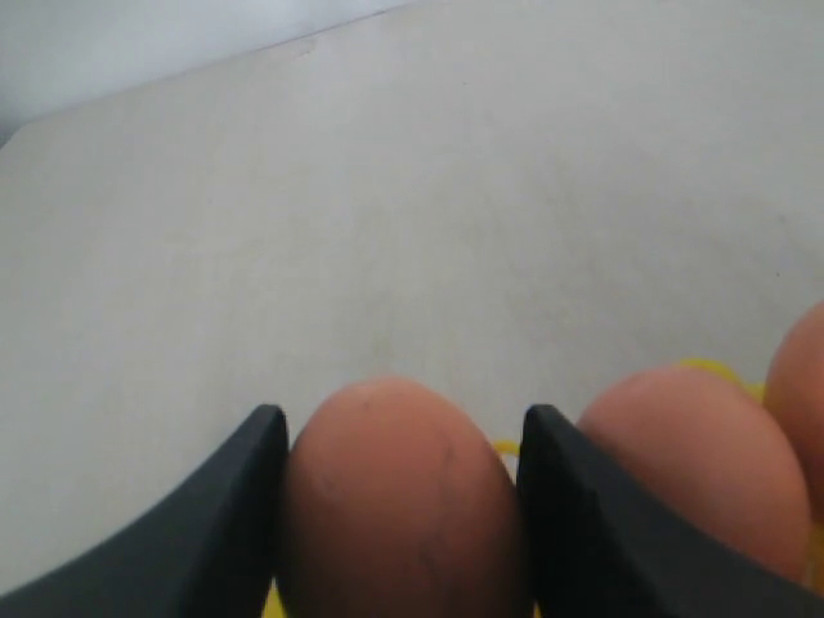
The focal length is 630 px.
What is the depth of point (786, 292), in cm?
22.2
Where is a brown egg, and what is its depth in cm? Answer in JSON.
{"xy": [402, 522], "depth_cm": 8.8}
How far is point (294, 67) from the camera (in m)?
0.548
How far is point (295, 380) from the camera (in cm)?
24.9
